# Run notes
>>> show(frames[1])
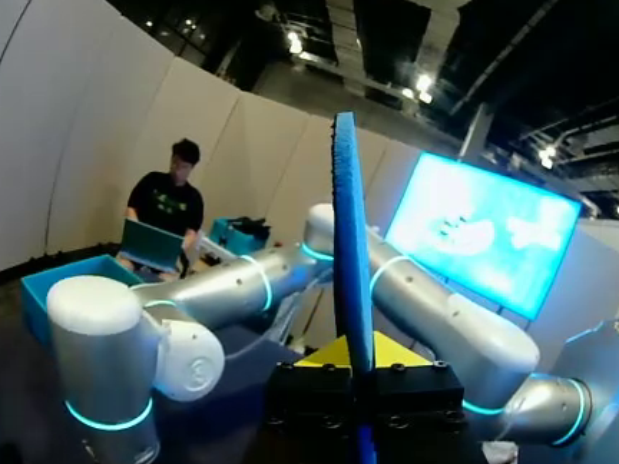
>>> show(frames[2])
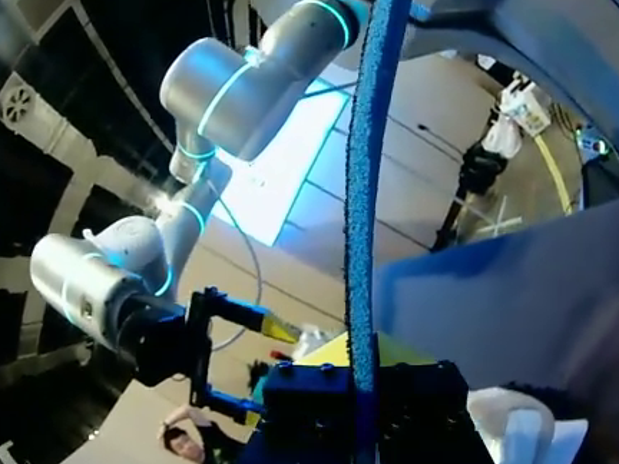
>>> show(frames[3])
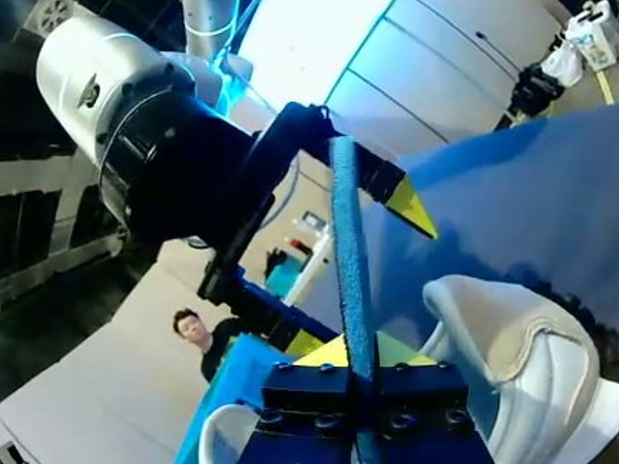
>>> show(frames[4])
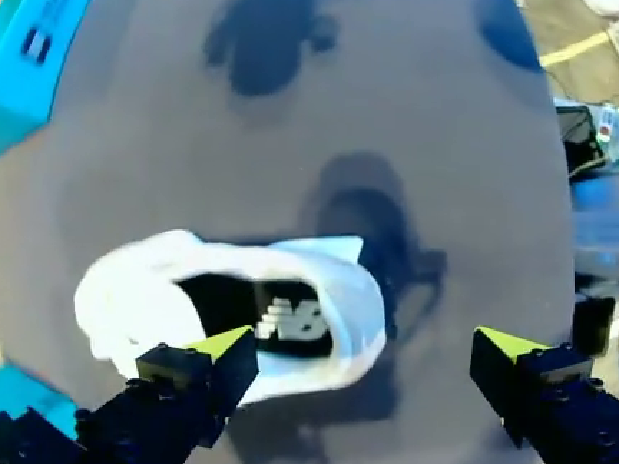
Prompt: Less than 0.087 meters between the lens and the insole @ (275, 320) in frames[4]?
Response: Nope

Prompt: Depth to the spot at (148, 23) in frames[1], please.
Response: The spot at (148, 23) in frames[1] sits about 3.51 meters away.

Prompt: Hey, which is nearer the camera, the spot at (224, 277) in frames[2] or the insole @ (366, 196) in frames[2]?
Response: It's the insole @ (366, 196) in frames[2].

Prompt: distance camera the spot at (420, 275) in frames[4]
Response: Around 0.23 meters.

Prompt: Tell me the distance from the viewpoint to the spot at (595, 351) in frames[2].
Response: Looks like 0.16 meters.

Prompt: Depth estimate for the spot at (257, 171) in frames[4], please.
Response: Roughly 0.25 meters.

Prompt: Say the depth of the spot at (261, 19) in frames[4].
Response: That's 0.26 meters.

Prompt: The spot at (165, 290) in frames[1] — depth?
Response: I'd estimate 0.36 meters.

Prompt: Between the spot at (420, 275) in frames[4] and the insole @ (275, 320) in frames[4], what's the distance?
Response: My estimate is 0.12 meters.

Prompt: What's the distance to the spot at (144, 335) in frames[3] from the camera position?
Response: It's 2.28 meters away.

